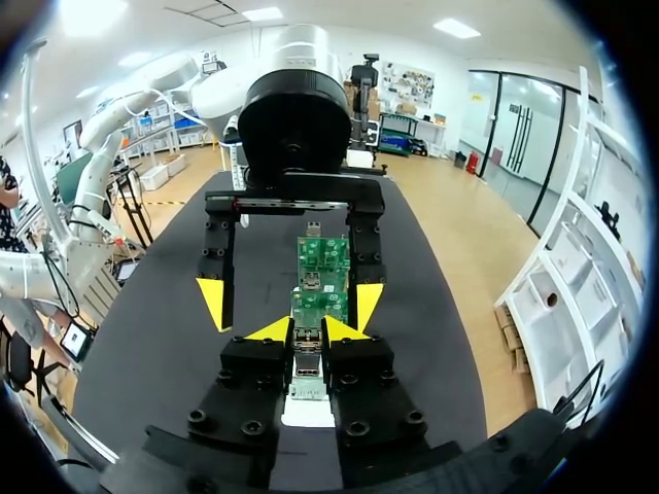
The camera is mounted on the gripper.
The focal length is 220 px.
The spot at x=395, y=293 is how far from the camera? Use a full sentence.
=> The spot at x=395, y=293 is at a depth of 14.2 inches.
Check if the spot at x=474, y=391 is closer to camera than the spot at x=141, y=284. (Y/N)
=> Y
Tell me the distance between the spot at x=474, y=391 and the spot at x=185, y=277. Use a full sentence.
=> The spot at x=185, y=277 lies at a distance from the spot at x=474, y=391 of about 21.5 inches.
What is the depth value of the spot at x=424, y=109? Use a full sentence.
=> The distance between the lens and the spot at x=424, y=109 is 134.0 inches.
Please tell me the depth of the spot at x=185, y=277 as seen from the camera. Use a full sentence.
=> The spot at x=185, y=277 lies at roughly 14.6 inches from the camera.
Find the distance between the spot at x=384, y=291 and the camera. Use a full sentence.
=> The depth at the spot at x=384, y=291 is 14.4 inches.
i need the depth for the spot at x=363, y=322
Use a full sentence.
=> The spot at x=363, y=322 is at a depth of 5.2 inches.
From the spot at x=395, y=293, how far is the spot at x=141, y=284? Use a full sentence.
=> Between the spot at x=395, y=293 and the spot at x=141, y=284, the distance is 20.1 inches.
